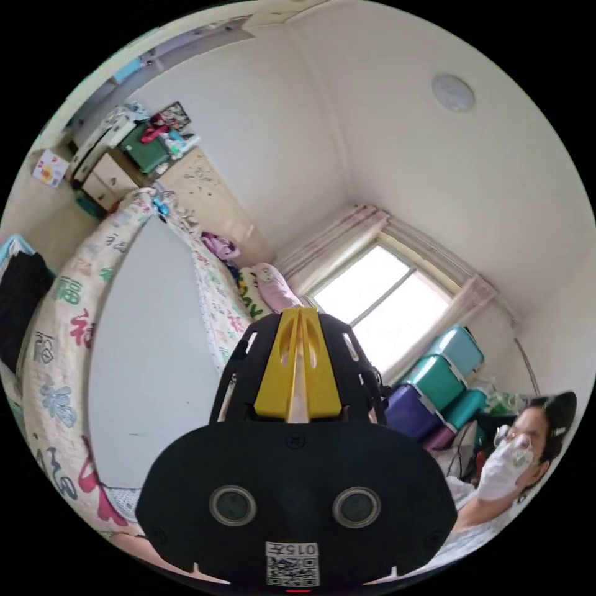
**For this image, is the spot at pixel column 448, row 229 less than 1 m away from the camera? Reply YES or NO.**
NO.

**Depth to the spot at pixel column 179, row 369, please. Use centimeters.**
46.5 cm from the camera.

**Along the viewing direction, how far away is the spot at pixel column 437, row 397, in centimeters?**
About 95.4 cm.

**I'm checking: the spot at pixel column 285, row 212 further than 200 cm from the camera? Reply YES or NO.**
YES.

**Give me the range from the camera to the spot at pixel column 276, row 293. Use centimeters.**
Close to 183.7 cm.

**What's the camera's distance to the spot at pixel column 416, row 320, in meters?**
The camera is 2.029 m from the spot at pixel column 416, row 320.

